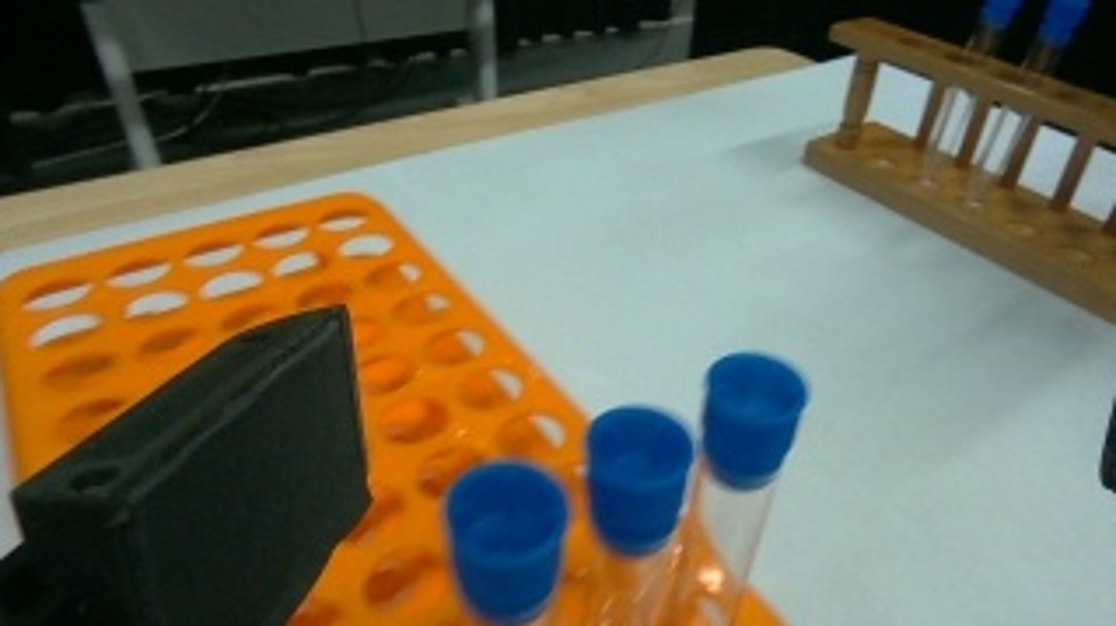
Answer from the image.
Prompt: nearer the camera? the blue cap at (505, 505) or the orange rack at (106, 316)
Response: blue cap

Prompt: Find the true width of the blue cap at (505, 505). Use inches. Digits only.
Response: 0.5

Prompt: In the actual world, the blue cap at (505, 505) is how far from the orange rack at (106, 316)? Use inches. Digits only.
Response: 7.8

